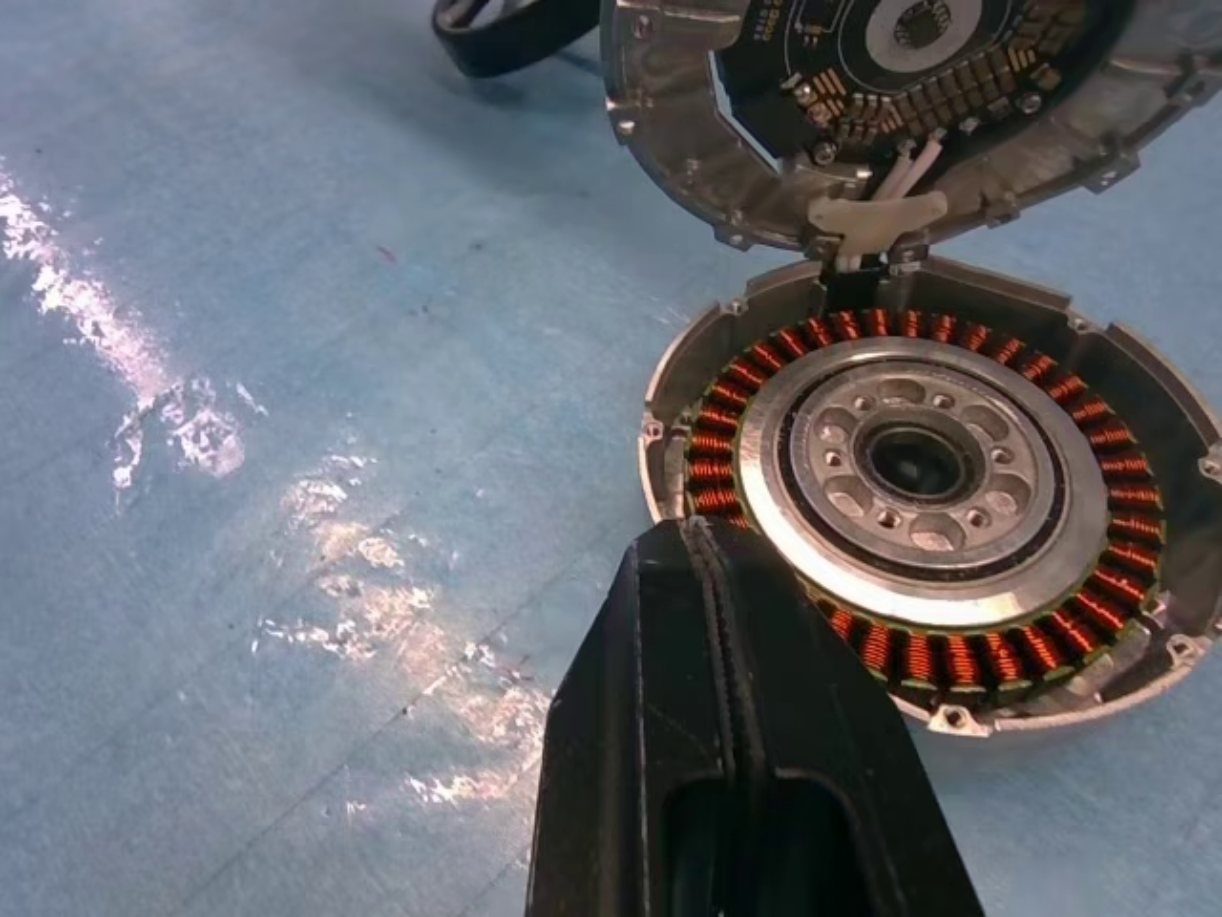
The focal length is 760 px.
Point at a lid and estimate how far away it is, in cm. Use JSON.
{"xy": [825, 128], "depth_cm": 13.3}
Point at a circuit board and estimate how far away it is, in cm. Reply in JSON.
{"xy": [833, 81], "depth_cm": 12.5}
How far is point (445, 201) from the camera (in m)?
0.23
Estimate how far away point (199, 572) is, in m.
0.16
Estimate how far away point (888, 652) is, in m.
0.12
